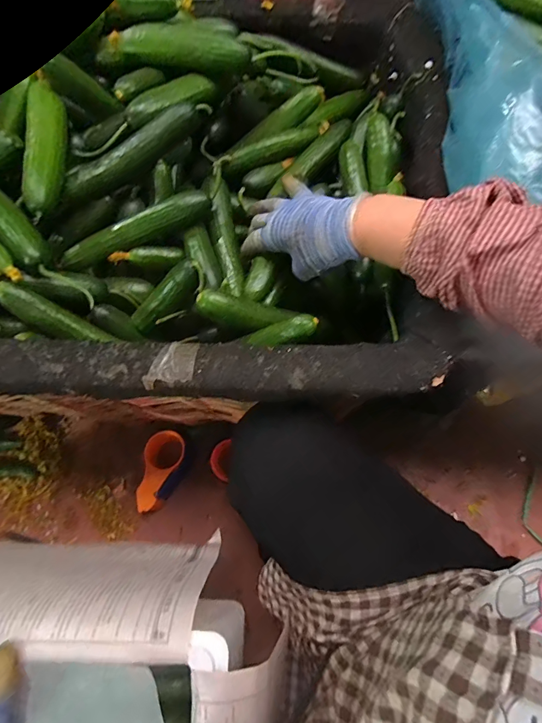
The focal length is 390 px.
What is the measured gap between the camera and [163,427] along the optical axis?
831 mm

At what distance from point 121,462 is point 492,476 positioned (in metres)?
0.777

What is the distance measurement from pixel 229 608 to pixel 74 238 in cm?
47.7

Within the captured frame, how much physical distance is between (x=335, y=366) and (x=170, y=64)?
42.0 cm

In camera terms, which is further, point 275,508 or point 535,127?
point 275,508

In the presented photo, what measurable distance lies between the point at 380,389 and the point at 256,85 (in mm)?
447

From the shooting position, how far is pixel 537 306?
0.935 ft

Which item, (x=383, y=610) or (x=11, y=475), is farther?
(x=11, y=475)

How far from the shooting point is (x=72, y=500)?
32.03 inches

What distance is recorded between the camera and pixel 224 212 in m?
0.477

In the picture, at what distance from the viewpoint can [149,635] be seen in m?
0.349

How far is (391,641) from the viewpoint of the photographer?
312 millimetres

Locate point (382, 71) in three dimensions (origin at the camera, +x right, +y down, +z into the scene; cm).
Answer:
(17.5, -45.3, 61.3)

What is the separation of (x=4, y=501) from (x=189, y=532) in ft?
1.281

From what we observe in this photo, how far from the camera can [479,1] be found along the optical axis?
1.367ft

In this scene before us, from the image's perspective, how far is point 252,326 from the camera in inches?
15.87

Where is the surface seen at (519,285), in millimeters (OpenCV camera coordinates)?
(185, -56, 290)

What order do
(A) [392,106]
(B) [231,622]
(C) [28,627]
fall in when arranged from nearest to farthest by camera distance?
(C) [28,627], (B) [231,622], (A) [392,106]

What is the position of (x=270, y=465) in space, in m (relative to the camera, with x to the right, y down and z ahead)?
(0.000, 0.126, 0.473)

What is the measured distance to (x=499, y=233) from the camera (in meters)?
0.295

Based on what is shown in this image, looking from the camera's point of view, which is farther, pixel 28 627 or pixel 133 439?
pixel 133 439

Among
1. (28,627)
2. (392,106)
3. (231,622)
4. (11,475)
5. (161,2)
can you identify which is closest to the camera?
(28,627)

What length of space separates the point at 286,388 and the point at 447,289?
158 mm
